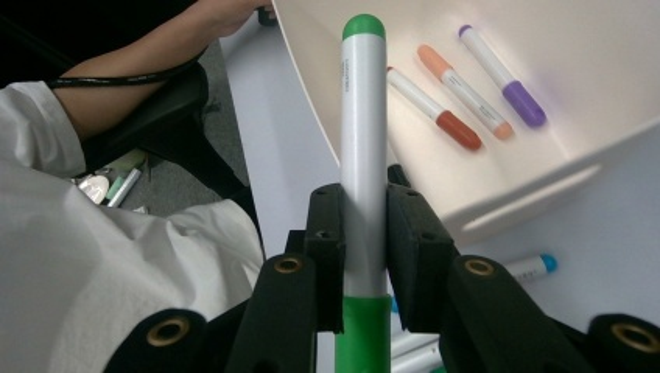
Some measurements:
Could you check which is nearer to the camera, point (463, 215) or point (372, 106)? point (372, 106)
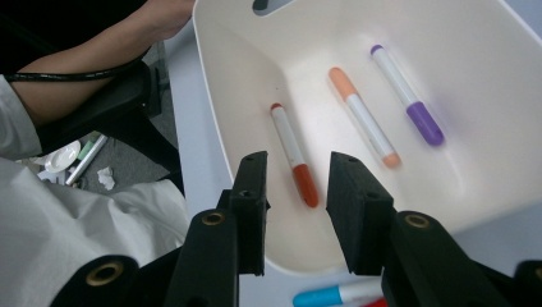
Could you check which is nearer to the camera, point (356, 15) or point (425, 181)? point (425, 181)
